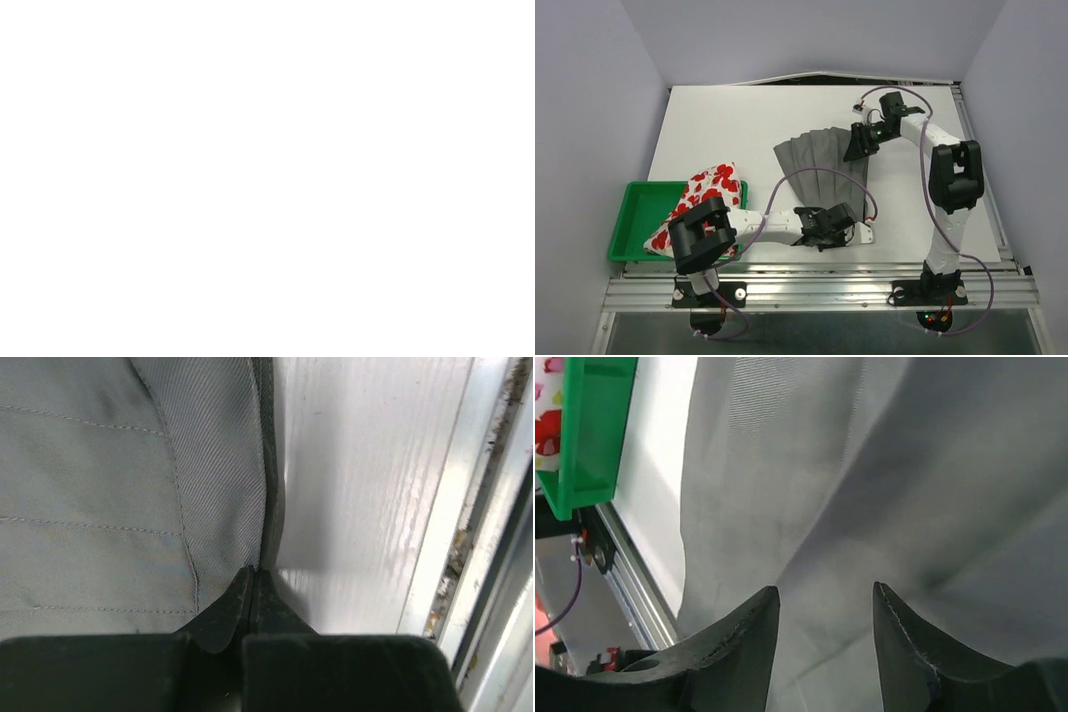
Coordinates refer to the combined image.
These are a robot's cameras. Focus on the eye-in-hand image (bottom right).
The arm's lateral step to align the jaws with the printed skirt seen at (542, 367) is 9.7 inches left.
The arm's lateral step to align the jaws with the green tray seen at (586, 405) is 9.2 inches left.
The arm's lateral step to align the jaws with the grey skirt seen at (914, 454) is 1.5 inches right.
